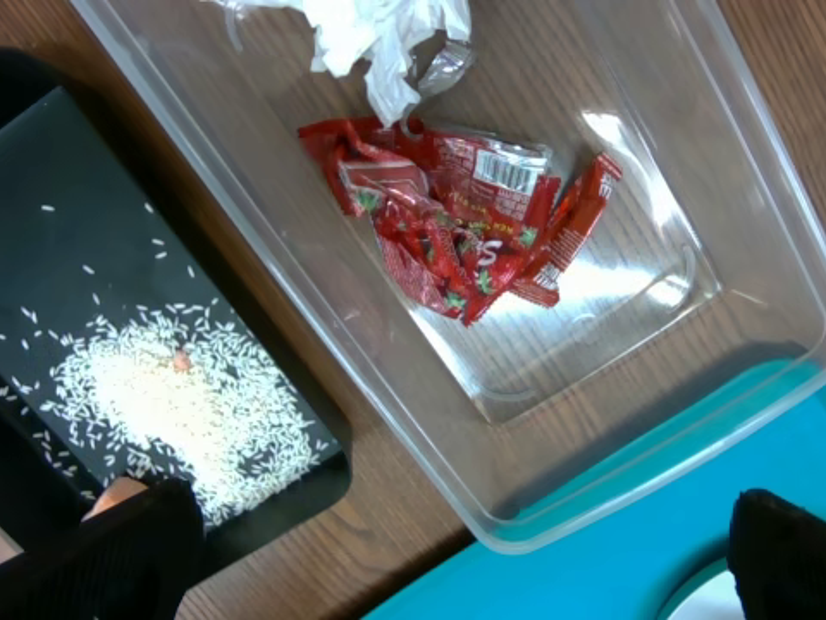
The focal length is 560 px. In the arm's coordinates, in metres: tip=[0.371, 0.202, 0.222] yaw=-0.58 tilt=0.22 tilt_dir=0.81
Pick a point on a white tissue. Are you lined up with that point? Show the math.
White tissue: at (367, 28)
Going straight down, the gripper lands at: (447, 283)
Gap right in the picture ≈ -0.035 m
Gap up in the picture ≈ 0.116 m
Picture right, in the arm's axes = (cos(yaw), sin(yaw)) = (cos(-0.58), sin(-0.58)) = (0.836, -0.548)
Picture up, in the arm's axes = (-sin(yaw), cos(yaw)) = (0.548, 0.836)
Move = gap right × picture right + gap up × picture up = -0.035 × (0.836, -0.548) + 0.116 × (0.548, 0.836) = (0.034, 0.116) m
Goal = tip + move = (0.371, 0.202) + (0.034, 0.116) = (0.405, 0.318) m
Distance to move = √(0.034² + 0.116²) = 0.121 m
Lined up (within 0.02 m)? 0.121 ≥ 0.02, so no
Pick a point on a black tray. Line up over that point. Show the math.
Black tray: at (14, 155)
Going straight down, the gripper lands at: (447, 283)
Gap right in the picture ≈ -0.229 m
Gap up in the picture ≈ 0.063 m
Picture right, in the arm's axes = (cos(yaw), sin(yaw)) = (cos(-0.58), sin(-0.58)) = (0.836, -0.548)
Picture up, in the arm's axes = (-sin(yaw), cos(yaw)) = (0.548, 0.836)
Move = gap right × picture right + gap up × picture up = -0.229 × (0.836, -0.548) + 0.063 × (0.548, 0.836) = (-0.157, 0.178) m
Goal = tip + move = (0.371, 0.202) + (-0.157, 0.178) = (0.214, 0.380) m
Distance to move = √((-0.157)² + 0.178²) = 0.237 m
Lined up already (within 0.02 m)? 0.237 ≥ 0.02, so no
